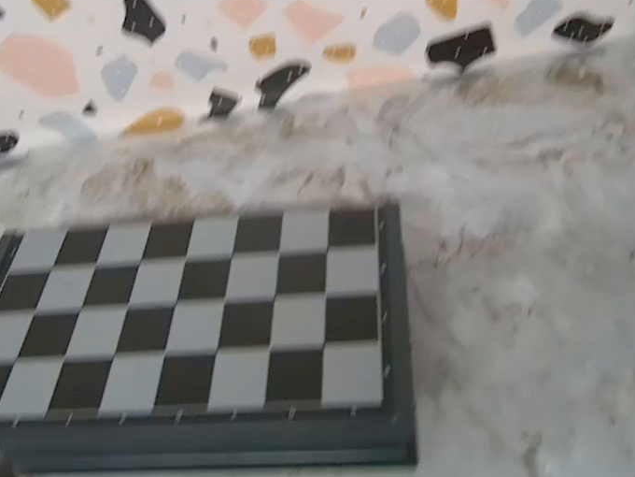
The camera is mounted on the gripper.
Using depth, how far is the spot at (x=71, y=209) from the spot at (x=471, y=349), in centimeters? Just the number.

28.9

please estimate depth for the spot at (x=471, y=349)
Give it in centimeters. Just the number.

34.5

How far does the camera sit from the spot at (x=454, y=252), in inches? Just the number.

15.0

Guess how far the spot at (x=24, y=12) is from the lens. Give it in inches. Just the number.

17.2

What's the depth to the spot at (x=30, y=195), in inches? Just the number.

18.6

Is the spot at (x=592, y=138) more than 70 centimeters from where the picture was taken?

No.

